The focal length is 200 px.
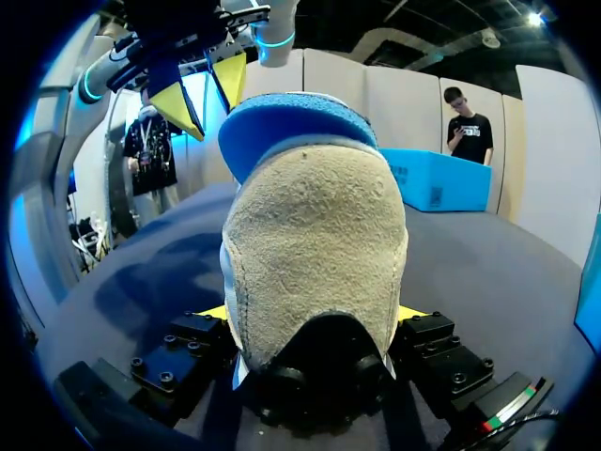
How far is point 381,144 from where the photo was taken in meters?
1.733

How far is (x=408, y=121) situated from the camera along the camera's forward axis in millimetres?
1575

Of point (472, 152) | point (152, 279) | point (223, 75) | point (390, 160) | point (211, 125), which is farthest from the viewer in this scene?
point (211, 125)

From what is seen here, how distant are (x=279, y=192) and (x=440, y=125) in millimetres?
2234

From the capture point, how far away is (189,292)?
16.1cm

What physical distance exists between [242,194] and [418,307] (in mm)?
163

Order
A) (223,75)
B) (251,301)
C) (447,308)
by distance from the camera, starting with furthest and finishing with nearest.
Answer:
(447,308), (223,75), (251,301)

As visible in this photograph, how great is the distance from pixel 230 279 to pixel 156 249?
0.273 m

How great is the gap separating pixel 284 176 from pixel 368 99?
2074 mm

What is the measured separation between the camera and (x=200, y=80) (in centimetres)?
125.1

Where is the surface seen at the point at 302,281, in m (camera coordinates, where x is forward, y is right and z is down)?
(0.060, -0.003, 0.016)

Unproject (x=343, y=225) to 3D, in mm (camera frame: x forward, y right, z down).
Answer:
(63, 10, -2)

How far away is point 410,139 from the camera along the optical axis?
1.647 m

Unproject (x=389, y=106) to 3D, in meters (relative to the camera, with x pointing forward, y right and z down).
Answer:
(1.563, 0.748, -1.229)

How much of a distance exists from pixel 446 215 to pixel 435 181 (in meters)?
0.085

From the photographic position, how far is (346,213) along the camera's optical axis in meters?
0.063

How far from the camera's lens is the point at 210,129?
5.167ft

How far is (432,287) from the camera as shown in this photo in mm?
170

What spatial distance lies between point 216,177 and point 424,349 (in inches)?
82.64

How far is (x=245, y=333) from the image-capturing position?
0.202ft

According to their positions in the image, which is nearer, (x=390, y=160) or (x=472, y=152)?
(x=390, y=160)

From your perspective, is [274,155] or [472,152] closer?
[274,155]

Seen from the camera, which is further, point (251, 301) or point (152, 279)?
point (152, 279)
